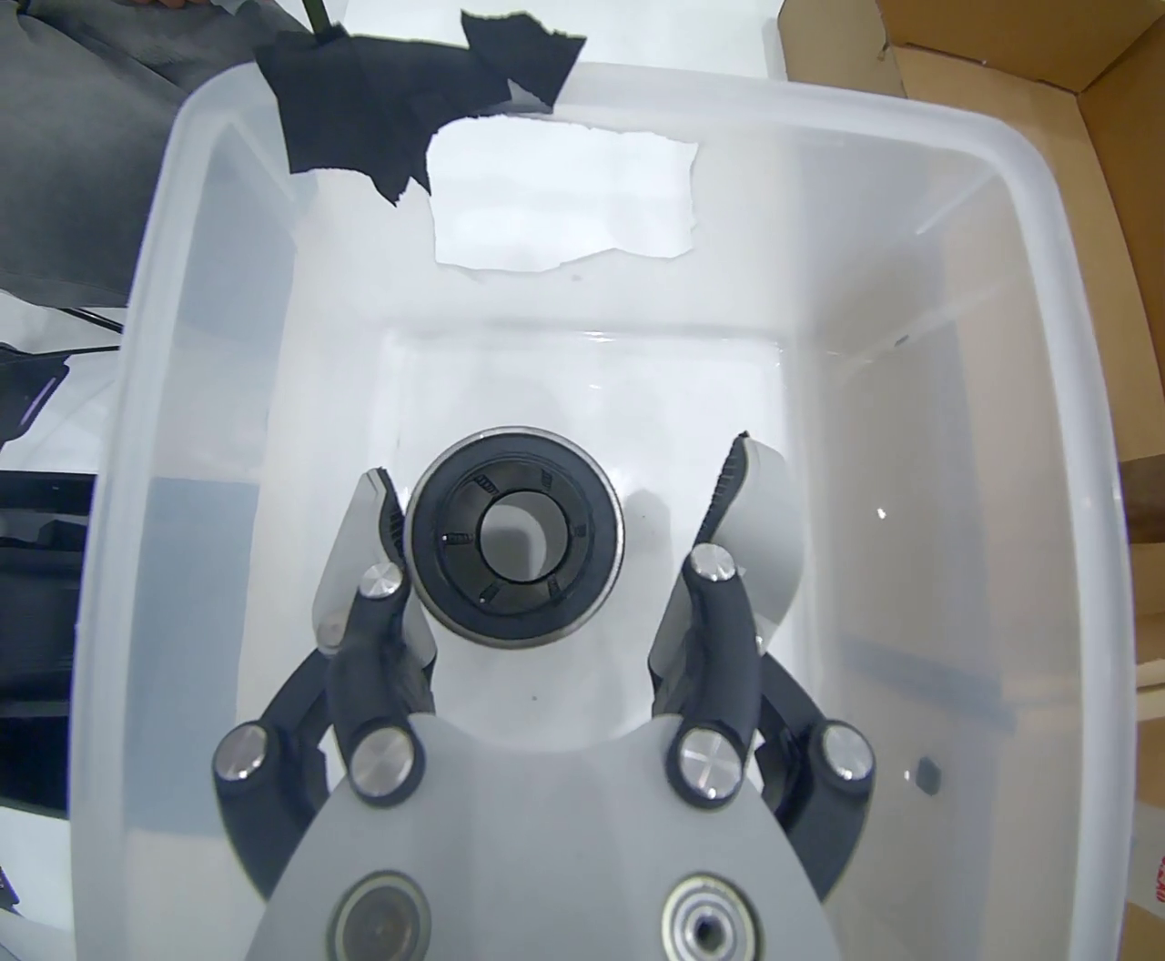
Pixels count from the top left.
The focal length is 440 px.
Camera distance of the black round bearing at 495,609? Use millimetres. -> about 100 mm
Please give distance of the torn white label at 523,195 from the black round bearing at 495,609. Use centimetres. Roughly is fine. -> about 11 cm
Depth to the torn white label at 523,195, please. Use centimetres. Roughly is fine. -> about 12 cm
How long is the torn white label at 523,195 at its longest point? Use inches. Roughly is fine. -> about 3 in
